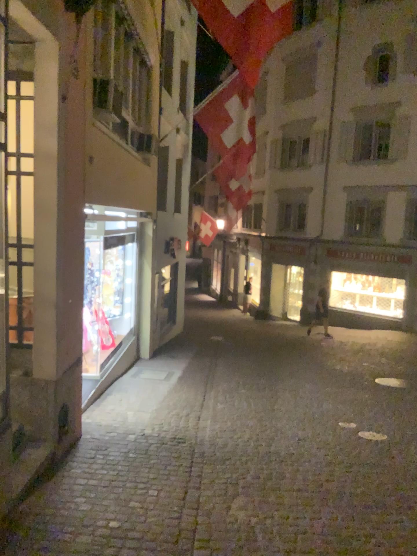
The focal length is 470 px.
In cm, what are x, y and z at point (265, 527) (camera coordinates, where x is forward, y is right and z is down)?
(313, 39, 172)

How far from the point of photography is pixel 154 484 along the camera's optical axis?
3.69 meters

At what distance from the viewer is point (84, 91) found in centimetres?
420

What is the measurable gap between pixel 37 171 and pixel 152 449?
8.85ft

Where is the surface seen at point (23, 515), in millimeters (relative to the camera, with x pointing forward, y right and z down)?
(3098, -1222, 1615)

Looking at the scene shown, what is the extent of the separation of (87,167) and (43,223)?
967mm

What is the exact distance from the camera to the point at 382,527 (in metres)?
3.17

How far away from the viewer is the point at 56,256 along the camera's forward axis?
12.9ft

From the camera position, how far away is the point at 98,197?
4.89 metres

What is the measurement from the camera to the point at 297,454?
4387 millimetres

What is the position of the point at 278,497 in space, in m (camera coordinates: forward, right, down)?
(3.55, 0.54, 1.72)

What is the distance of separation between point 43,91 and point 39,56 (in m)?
0.25

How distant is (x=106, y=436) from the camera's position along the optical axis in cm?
463

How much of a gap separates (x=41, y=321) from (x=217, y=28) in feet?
9.53

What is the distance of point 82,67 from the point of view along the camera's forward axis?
4121mm

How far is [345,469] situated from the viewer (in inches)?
161

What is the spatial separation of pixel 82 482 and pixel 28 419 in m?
0.65

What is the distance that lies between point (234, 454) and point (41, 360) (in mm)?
1961
